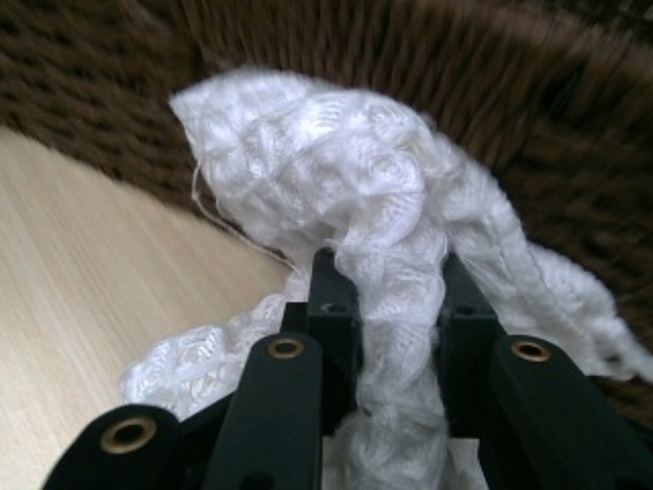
- In this picture, how far from the camera is the cloth at (x=345, y=164)? Reply in plain English.
- Roughly 7.9 centimetres.
- What's the depth of point (x=158, y=31) in this frame? Reply in plain English.
- Looks like 10.8 centimetres.
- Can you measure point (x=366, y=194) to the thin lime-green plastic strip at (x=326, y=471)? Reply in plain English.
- This photo doesn't show any thin lime-green plastic strip.
